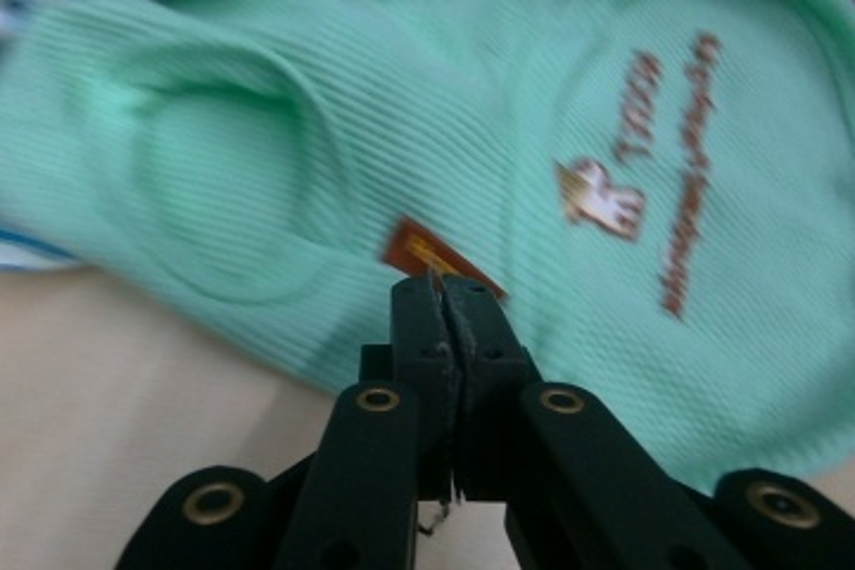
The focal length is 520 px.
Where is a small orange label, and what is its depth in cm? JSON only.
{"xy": [419, 252], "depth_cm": 11.7}
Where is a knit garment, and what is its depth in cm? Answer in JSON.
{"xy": [635, 148], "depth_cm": 15.2}
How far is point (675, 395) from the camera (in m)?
0.111
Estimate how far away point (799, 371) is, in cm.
13.4
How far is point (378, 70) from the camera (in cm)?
12.1
